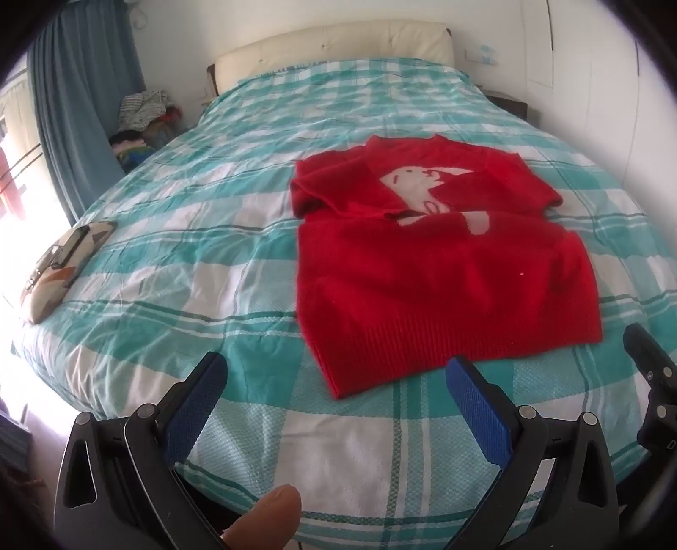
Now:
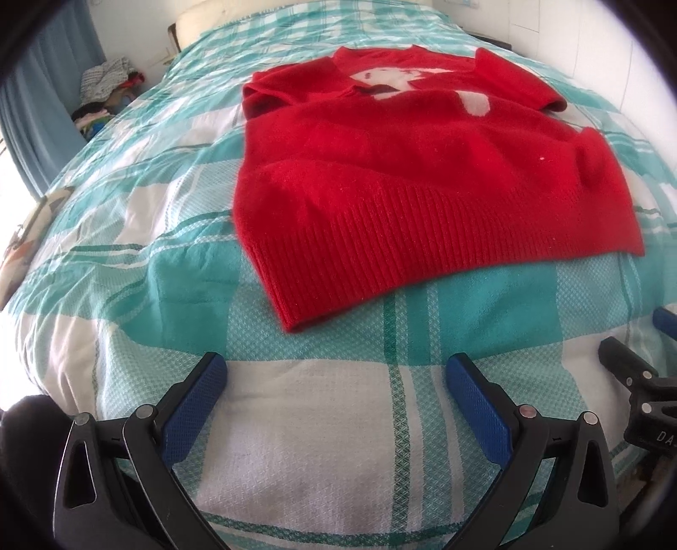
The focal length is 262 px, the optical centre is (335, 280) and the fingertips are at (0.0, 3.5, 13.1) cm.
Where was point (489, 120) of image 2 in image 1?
[487, 238]
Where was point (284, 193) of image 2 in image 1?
[334, 308]
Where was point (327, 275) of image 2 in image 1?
[362, 367]
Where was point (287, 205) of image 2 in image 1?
[336, 319]
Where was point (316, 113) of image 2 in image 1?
[355, 234]
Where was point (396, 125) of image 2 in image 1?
[414, 252]
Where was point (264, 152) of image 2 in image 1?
[315, 263]
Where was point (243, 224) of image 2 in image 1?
[306, 328]
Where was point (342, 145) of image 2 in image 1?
[374, 269]
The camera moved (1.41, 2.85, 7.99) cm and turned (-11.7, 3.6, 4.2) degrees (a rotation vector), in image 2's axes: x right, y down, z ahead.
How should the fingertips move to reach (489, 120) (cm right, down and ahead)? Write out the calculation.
In image 1: (487, 238)
Lens distortion: too large to triangulate
Estimated depth ≈ 16.6 cm
Right of the camera ≈ 13.3 cm
Down from the camera ≈ -13.9 cm
From the fingertips = (right, down, depth) - fingertips = (13.3, -13.9, 16.6) - (0.0, 3.5, 13.1) = (13.3, -17.4, 3.5) cm
If I closed now, would that point be between the fingertips? no
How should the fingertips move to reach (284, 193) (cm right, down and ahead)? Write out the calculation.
In image 1: (334, 308)
Lens distortion: small
Without the rotation = (334, 308) rotated by (11.7, -3.6, -4.2) degrees = (318, 255)
Parallax in y = 255 - 193 = 62 px
Pixels from centre = 255 - 280 = -25 px
Depth = (focal length * move down - pixels from centre * move ahead) / parallax = (262 * 2.85 - (-25) * 7.99) / 62 = (746.7 - (-199.75)) / 62 = 946.45 / 62 = 15.3 cm
Right of the camera ≈ -3.1 cm
Down from the camera ≈ -5.4 cm
From the fingertips = (right, down, depth) - fingertips = (-3.1, -5.4, 15.3) - (0.0, 3.5, 13.1) = (-3.1, -8.9, 2.2) cm
If I closed now, would that point be between the fingertips? no
